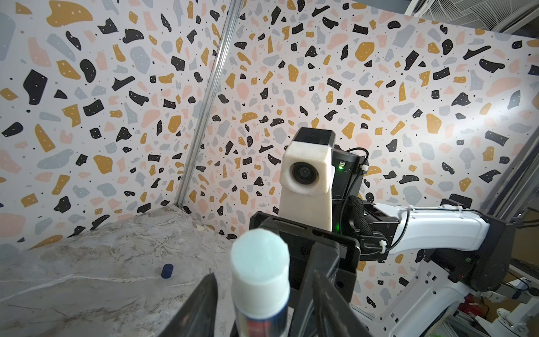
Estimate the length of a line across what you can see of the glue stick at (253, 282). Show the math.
Actual size ≈ 2.2 cm
Opposite edges: (232, 283), (288, 282)
Apparent size = √((288 - 232)² + (283 - 282)²) = 56 px
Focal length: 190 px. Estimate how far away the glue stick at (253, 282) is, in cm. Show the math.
Distance = focal length · actual size / apparent size = 190 · 2.2 / 56 = 7.5 cm
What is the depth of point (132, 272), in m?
0.477
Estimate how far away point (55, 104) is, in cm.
39.2
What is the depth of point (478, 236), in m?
0.297
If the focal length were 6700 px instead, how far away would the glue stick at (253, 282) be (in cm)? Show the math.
Distance = focal length · actual size / apparent size = 6700 · 2.2 / 56 = 263.2 cm
